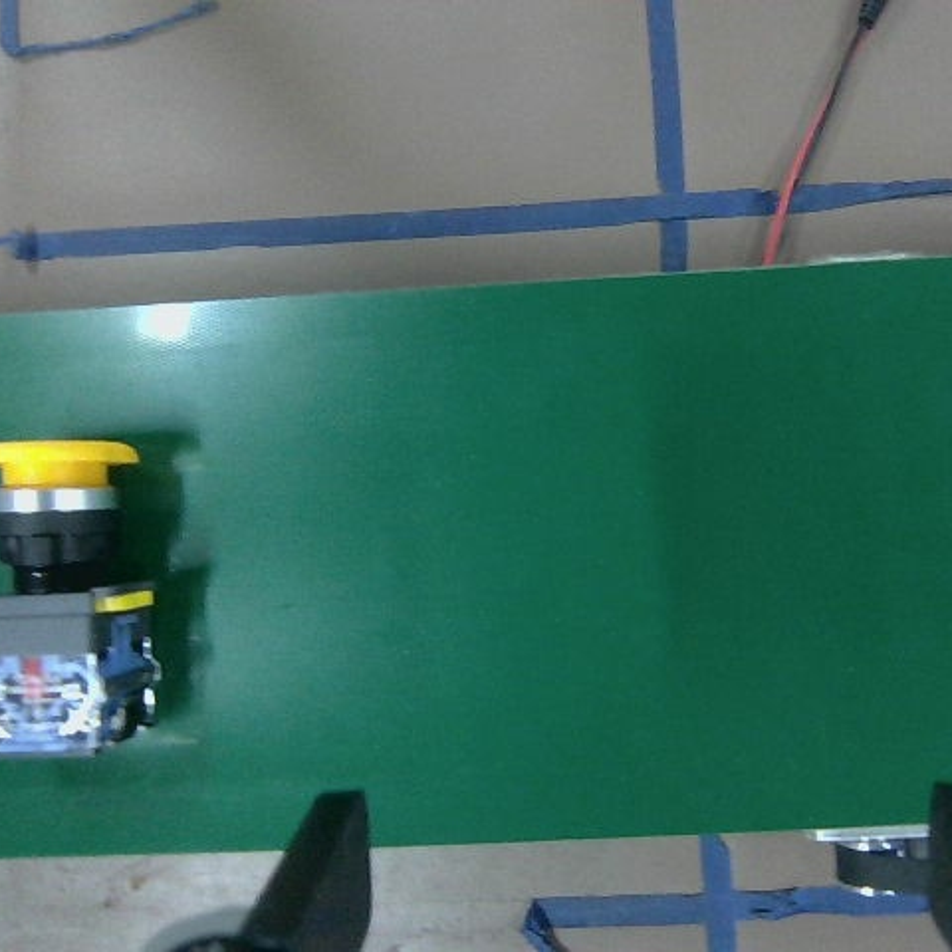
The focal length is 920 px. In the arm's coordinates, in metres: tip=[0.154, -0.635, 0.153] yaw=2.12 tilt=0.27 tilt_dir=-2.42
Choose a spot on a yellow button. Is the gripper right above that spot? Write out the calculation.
Yellow button: pixel (56, 595)
Where the gripper would land: (638, 740)
Gap right in the image ≈ -0.146 m
Gap up in the image ≈ 0.041 m
Image right, in the arm's axes = (cos(yaw), sin(yaw)) = (cos(2.12), sin(2.12)) = (-0.522, 0.853)
Image up, in the arm's axes = (-sin(yaw), cos(yaw)) = (-0.853, -0.522)
Move = gap right · image right + gap up · image up = -0.146 · (-0.522, 0.853) + 0.041 · (-0.853, -0.522) = (0.041, -0.146) m
New position = tip + move = (0.154, -0.635) + (0.041, -0.146) = (0.195, -0.781) m
Length of the move = √(0.041² + (-0.146)²) = 0.152 m
Lined up (within 0.02 m)? 0.152 ≥ 0.02, so no
